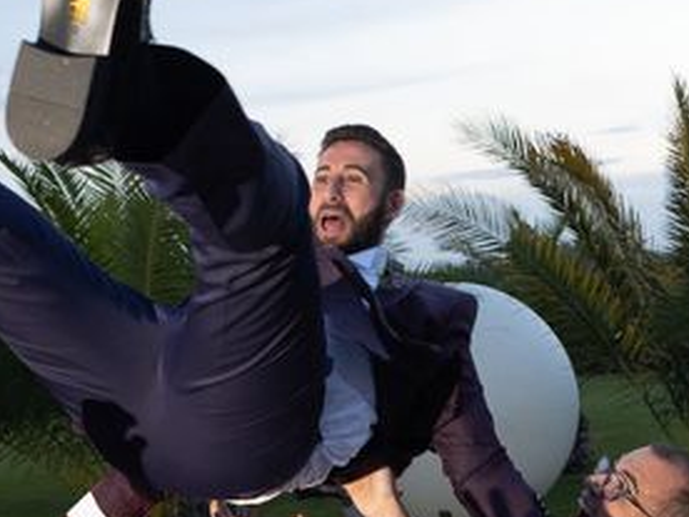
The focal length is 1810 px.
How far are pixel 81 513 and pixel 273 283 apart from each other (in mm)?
1112

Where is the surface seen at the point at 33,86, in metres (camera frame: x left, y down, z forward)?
(0.43, -0.24, 2.52)

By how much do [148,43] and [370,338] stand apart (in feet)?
4.14

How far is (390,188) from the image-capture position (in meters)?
4.37

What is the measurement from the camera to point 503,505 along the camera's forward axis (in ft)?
13.5

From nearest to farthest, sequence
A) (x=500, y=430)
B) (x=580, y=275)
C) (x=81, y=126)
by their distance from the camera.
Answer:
(x=81, y=126), (x=500, y=430), (x=580, y=275)

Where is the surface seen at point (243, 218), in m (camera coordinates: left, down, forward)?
(0.16, -0.06, 2.87)

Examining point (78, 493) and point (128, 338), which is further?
point (78, 493)

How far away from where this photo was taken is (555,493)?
62.1 ft

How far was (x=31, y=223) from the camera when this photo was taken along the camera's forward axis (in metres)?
3.32

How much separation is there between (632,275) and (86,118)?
915 centimetres

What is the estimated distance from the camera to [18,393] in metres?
10.5

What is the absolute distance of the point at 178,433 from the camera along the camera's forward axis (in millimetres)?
3299

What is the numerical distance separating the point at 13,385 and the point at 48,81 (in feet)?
27.0

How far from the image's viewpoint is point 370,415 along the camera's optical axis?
3.69 metres

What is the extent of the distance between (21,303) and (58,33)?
905mm

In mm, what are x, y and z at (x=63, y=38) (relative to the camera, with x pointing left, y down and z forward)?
(392, -306, 2534)

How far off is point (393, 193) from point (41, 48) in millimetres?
1925

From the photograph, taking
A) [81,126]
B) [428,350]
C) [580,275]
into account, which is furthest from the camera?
[580,275]

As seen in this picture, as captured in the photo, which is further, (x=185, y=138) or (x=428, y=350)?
(x=428, y=350)

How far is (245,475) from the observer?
3.33 m

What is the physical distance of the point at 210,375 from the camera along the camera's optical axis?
10.4 feet
